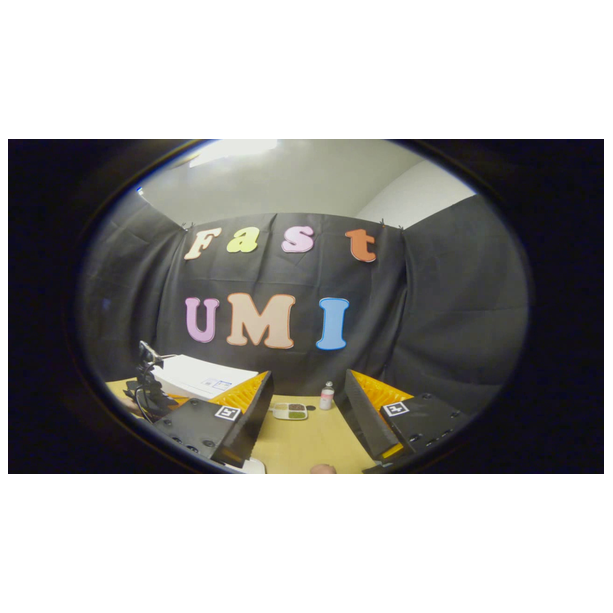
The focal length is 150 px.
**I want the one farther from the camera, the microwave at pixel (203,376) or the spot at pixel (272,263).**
The spot at pixel (272,263)

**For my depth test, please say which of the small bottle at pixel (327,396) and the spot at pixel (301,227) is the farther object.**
The spot at pixel (301,227)

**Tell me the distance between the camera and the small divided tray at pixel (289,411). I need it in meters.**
Approx. 0.538 meters

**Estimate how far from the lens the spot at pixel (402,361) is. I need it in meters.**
Approx. 0.619 meters

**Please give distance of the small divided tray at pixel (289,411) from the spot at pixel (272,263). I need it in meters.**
Approx. 0.855 meters

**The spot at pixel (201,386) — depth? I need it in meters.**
Approx. 0.305 meters

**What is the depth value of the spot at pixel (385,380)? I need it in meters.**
Approx. 0.693 meters

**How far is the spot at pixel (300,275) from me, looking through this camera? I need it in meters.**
Approx. 0.755 meters

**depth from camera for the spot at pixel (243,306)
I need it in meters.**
Approx. 0.732 meters

